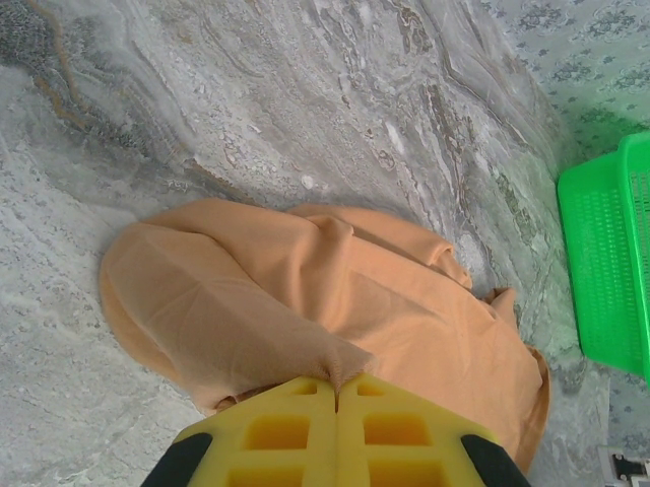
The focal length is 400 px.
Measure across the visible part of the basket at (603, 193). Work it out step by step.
Physical size ≈ 30.8 cm
Edge pixels: (603, 156), (603, 362)
Apparent size = 362 - 156 = 206 px
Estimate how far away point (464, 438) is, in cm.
6.2
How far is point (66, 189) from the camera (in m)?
0.196
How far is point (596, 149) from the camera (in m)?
0.731
